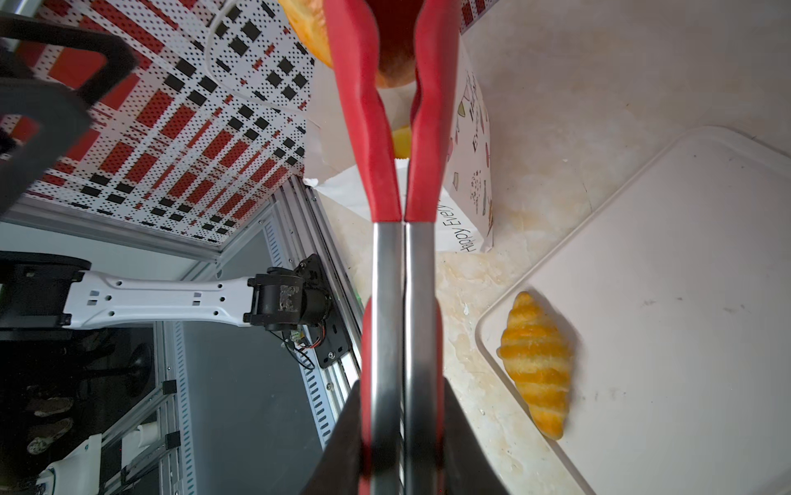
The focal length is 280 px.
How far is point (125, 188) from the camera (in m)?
0.519
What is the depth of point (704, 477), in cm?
27.2
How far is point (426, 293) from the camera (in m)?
0.068
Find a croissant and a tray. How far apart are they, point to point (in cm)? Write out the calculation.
Croissant: pixel (534, 351), depth ≈ 32.0 cm
Tray: pixel (663, 287), depth ≈ 31.9 cm
Gap across the image ≈ 16.4 cm
Depth gap = 32.0 - 31.9 = 0.1 cm
Straight-line distance = sqrt(gap across the image^2 + depth gap^2) = sqrt(16.4^2 + 0.1^2) = 16.4 cm
